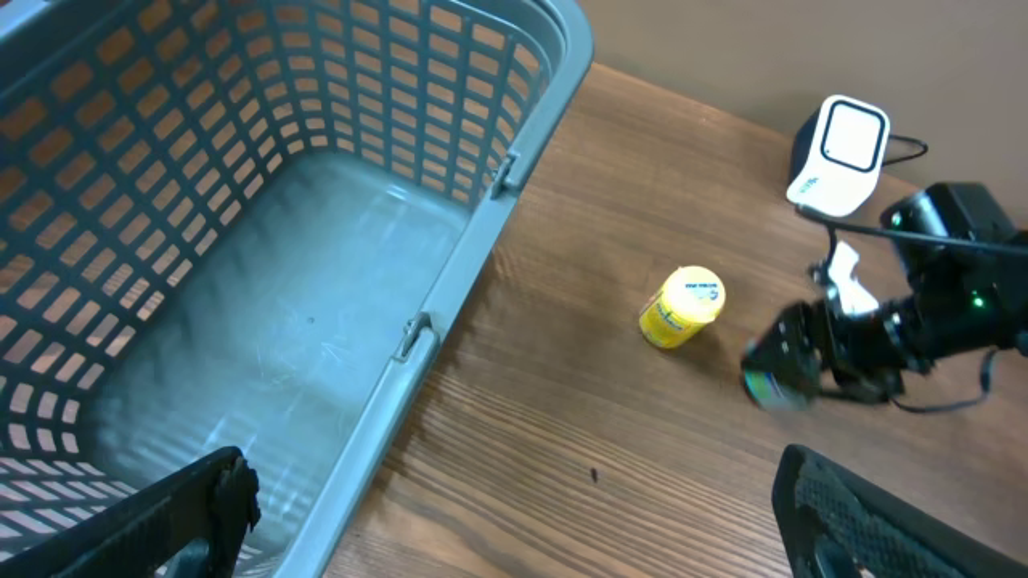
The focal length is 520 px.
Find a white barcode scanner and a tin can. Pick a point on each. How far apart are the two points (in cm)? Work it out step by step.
White barcode scanner: pixel (840, 142), depth ~ 63.3 cm
Tin can: pixel (683, 305), depth ~ 48.1 cm
Gap across the image ~ 31.3 cm
Depth gap = 63.3 - 48.1 = 15.2 cm
Total distance = sqrt(gap across the image**2 + depth gap**2) = sqrt(31.3**2 + 15.2**2) = 34.8 cm
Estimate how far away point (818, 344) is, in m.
0.450
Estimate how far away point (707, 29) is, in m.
0.665
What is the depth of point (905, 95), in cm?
65.1
